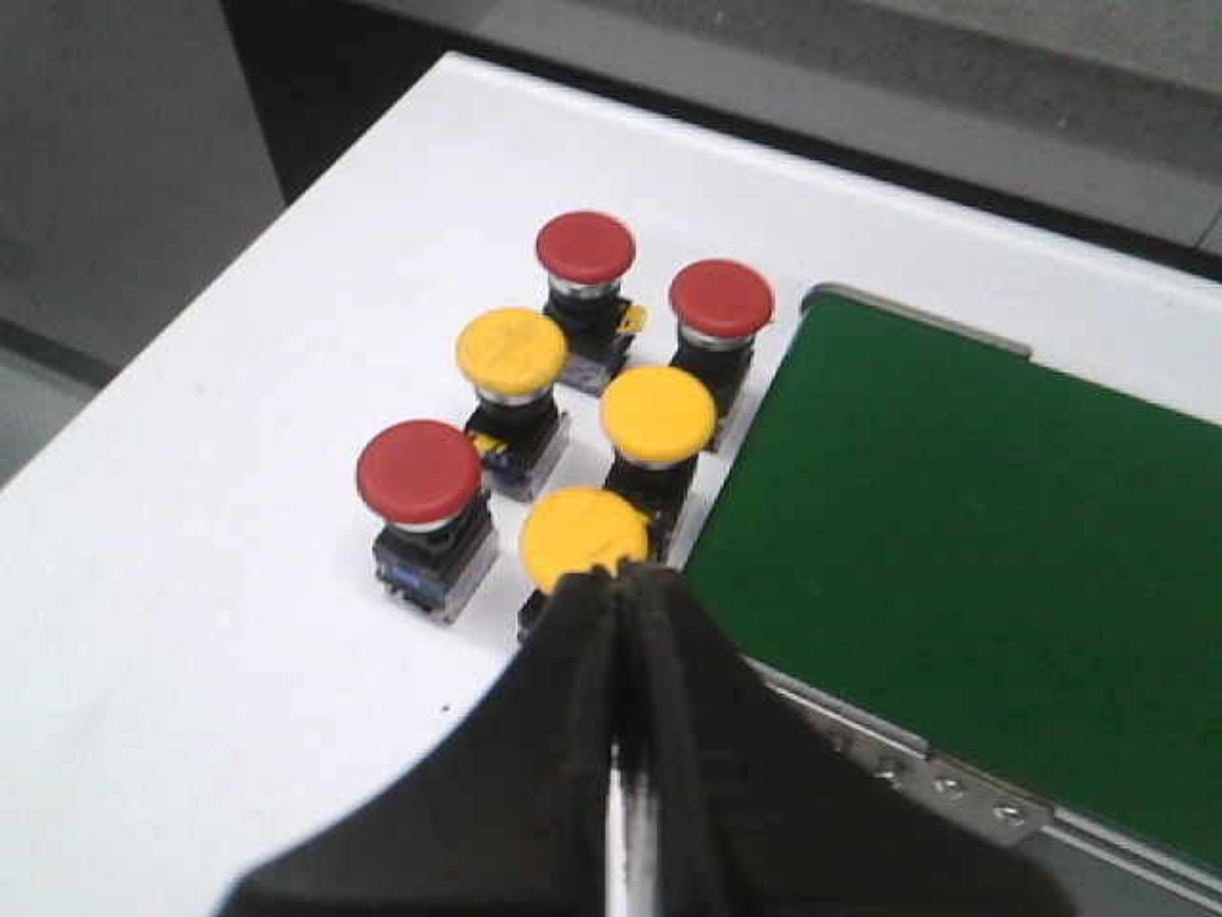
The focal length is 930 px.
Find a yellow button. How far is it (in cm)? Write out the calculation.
Pixel: (579, 530)
Endpoints: (520, 553), (638, 514)
Size in pixels = √((638 - 520)² + (553 - 514)²) = 124 px
True size ≈ 3.7 cm
Depth = focal length · true size / size in pixels = 930 · 3.7 / 124 = 27.8 cm
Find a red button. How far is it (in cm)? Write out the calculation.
Pixel: (417, 469)
Endpoints: (358, 472), (480, 472)
Size in pixels = 480 - 358 = 122 px
True size ≈ 3.7 cm
Depth = focal length · true size / size in pixels = 930 · 3.7 / 122 = 28.2 cm
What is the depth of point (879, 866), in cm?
5.9
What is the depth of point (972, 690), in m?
0.26
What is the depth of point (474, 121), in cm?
51.0
